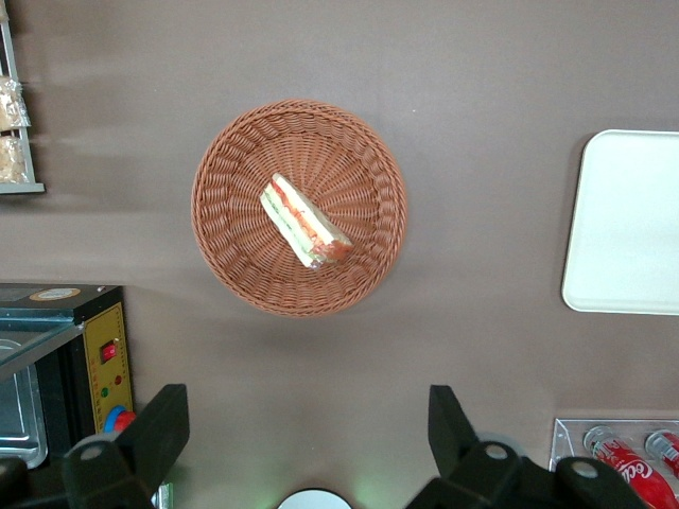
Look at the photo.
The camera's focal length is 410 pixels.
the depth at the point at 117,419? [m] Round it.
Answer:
0.61 m.
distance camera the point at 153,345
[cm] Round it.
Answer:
66 cm.
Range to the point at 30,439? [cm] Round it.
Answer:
56 cm.
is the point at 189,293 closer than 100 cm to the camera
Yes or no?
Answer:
Yes.
